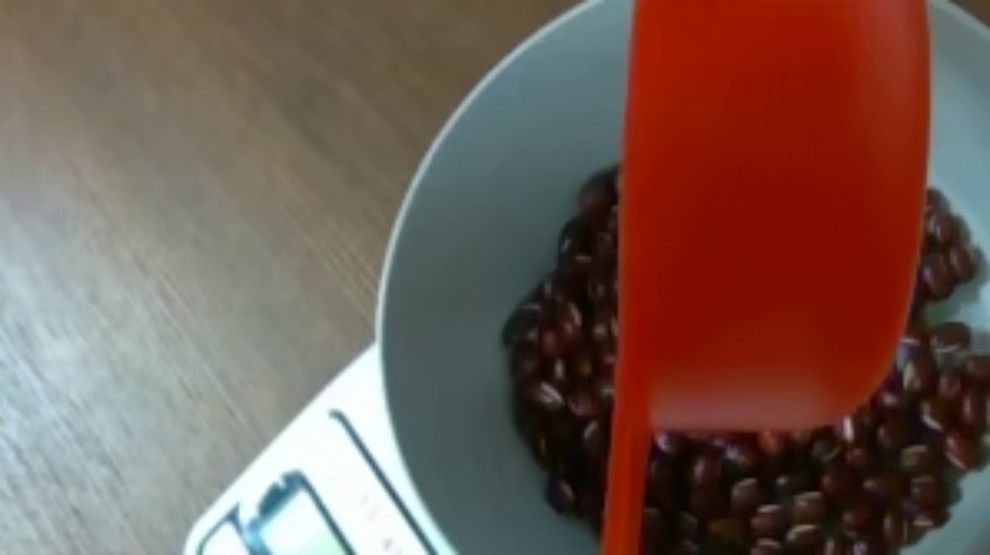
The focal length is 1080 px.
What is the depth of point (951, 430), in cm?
19.6
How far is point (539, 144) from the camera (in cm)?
20.9
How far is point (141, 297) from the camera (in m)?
0.316
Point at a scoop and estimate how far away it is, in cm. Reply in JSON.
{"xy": [782, 48], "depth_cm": 9.4}
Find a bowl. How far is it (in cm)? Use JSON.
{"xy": [529, 137], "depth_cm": 20.6}
